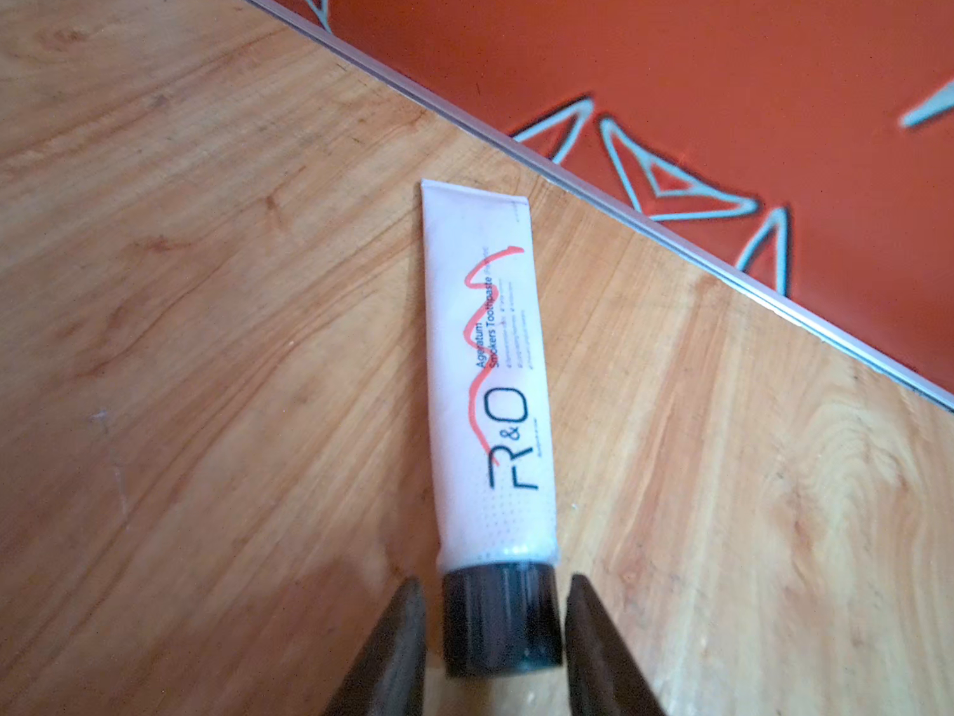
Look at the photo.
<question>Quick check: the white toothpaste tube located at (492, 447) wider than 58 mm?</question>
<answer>no</answer>
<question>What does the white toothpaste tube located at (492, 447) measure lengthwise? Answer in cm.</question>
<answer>16.2</answer>
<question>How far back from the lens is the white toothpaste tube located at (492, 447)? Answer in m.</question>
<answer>0.113</answer>
